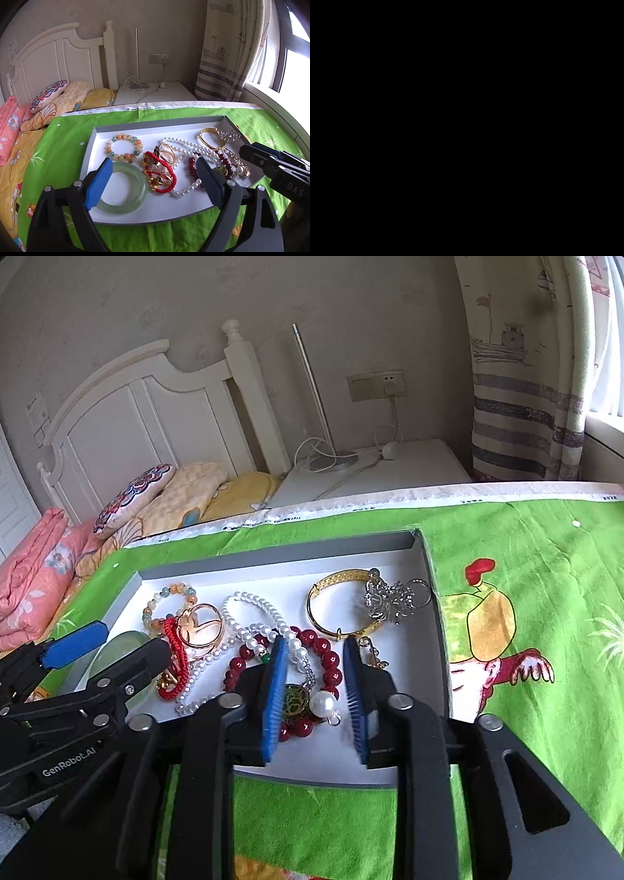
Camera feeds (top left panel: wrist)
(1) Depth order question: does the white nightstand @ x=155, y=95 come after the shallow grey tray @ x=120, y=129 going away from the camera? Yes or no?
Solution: yes
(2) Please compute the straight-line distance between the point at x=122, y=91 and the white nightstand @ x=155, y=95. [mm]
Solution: 257 mm
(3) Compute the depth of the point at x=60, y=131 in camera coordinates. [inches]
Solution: 9.6 in
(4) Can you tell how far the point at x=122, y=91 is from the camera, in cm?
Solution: 81.9 cm
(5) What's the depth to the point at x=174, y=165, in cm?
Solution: 17.7 cm
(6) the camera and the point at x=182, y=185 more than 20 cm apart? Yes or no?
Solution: no
